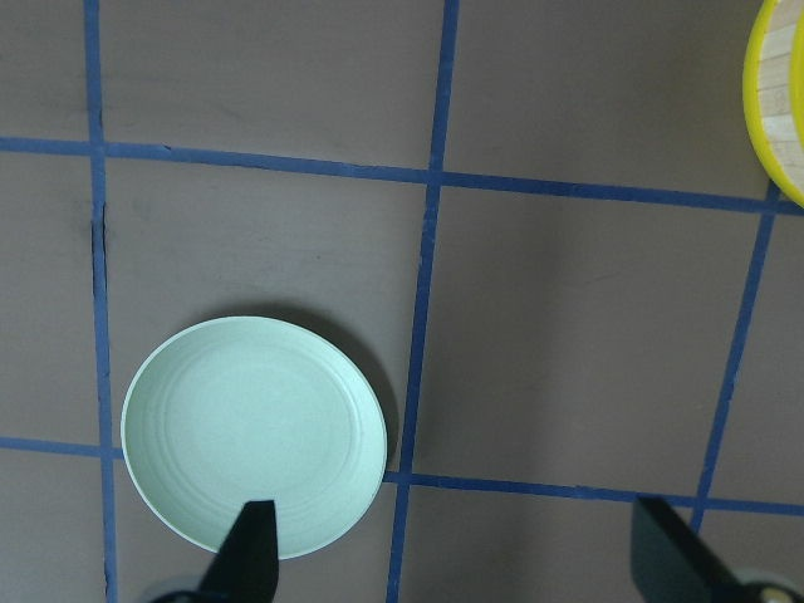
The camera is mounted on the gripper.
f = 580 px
Q: How far in front of the end effector tip, along its axis, is the plate @ [246, 407]? Reply in plain English.
A: Moving straight along its axis, the tool tip reaches the level of the plate @ [246, 407] after 28.9 cm.
Q: Relative to my fingertips, how far to the side is the plate @ [246, 407]? Reply in plain English.
A: In the left-right direction, the plate @ [246, 407] is displaced from the claw by 13.6 cm to the left.
